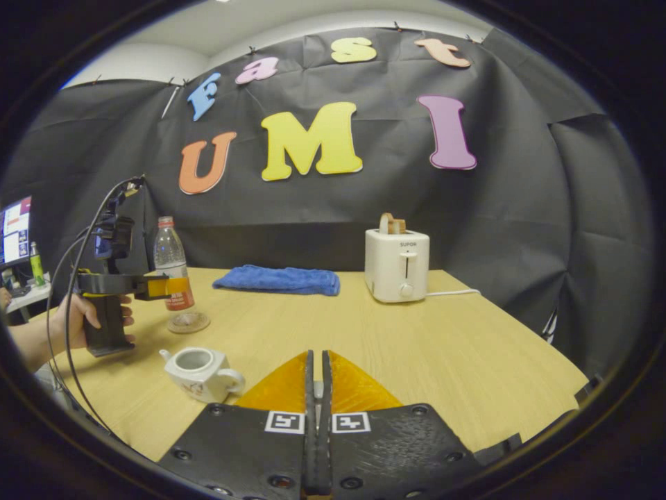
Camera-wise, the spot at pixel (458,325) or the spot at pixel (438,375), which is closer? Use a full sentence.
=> Between the spot at pixel (458,325) and the spot at pixel (438,375), the lens is nearest to the spot at pixel (438,375).
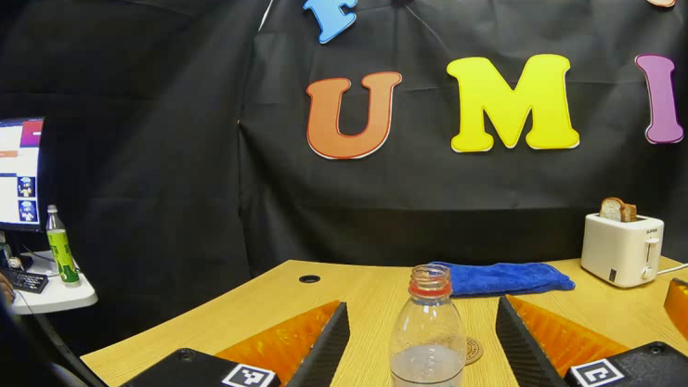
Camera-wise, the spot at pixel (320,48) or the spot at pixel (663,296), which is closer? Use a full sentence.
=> Between the spot at pixel (320,48) and the spot at pixel (663,296), the lens is nearest to the spot at pixel (663,296).
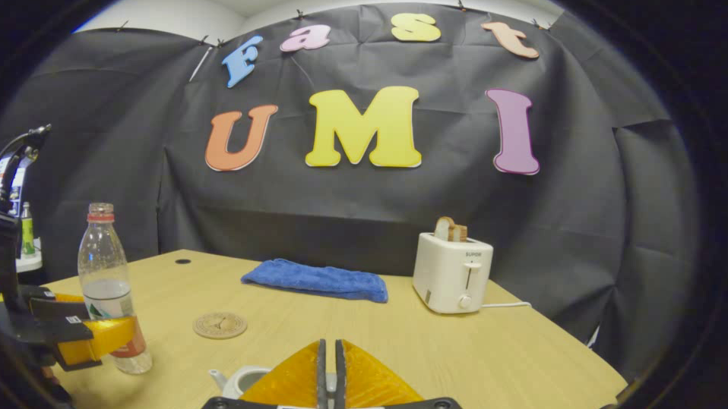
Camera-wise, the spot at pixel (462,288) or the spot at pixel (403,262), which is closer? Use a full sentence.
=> Between the spot at pixel (462,288) and the spot at pixel (403,262), the lens is nearest to the spot at pixel (462,288).
